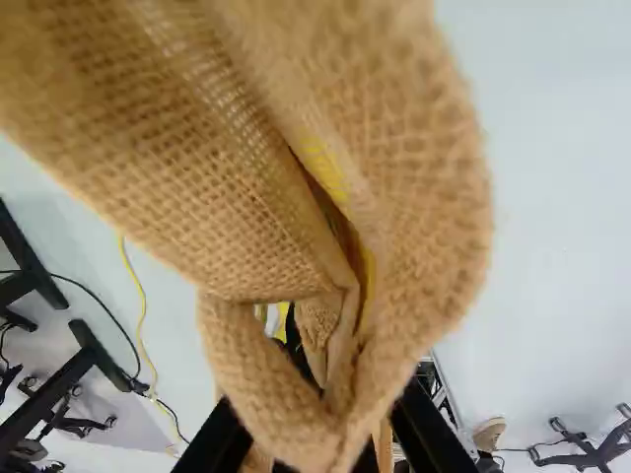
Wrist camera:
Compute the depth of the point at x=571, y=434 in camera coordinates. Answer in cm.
133.3 centimetres

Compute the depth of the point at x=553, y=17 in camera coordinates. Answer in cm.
55.8 centimetres

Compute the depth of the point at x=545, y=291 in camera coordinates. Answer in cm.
94.4 centimetres

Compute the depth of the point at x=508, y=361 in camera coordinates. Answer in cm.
114.0 centimetres

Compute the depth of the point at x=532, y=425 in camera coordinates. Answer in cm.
136.5 centimetres

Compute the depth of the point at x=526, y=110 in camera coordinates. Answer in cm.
66.1 centimetres

